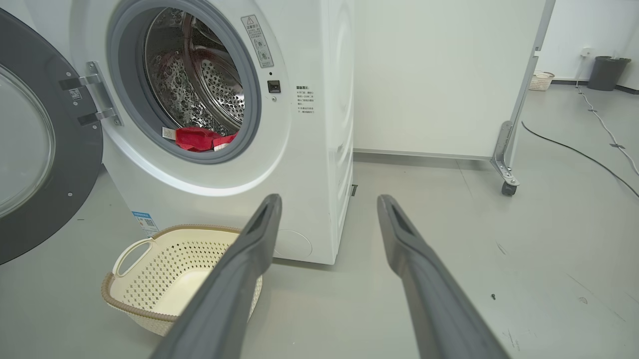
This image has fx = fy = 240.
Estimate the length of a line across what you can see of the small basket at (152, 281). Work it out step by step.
Actual size ≈ 23.7 cm
Edge pixels: (128, 315), (193, 226)
Size in pixels = √((193 - 128)² + (315 - 226)²) = 110 px
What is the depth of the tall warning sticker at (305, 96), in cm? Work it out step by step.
Actual size ≈ 4.5 cm
Edge pixels: (305, 86), (305, 113)
Size in pixels = 113 - 86 = 27 px
Distance from the camera = focal length · actual size / size in pixels = 240 · 4.5 / 27 = 40.0 cm
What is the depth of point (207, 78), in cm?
82.5
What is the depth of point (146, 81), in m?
0.558
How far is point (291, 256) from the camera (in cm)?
66.0
